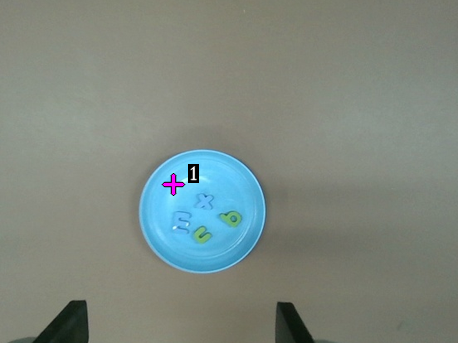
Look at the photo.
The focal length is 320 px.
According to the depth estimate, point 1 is 52.7 centimetres from the camera.
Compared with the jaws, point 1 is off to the left.
